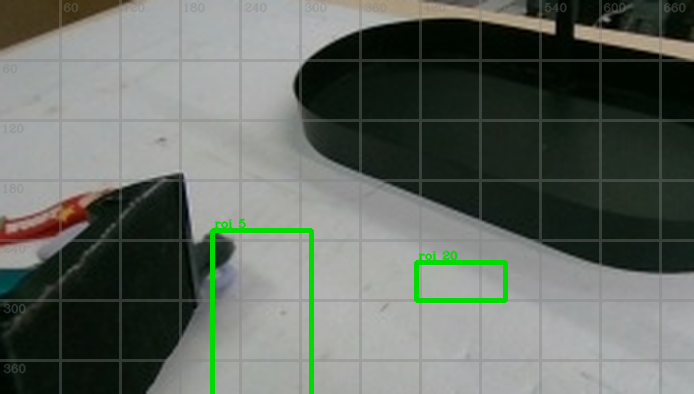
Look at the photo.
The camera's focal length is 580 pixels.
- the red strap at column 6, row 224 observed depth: 34.3 centimetres
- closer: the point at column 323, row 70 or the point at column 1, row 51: The point at column 323, row 70
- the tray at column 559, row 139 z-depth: 32.2 centimetres
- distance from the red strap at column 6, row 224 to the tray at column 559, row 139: 31.6 centimetres
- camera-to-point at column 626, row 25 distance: 156.4 centimetres
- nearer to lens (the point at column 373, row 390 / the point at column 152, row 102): The point at column 373, row 390
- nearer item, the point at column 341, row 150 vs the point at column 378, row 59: The point at column 341, row 150
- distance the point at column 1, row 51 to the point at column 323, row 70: 38.6 centimetres
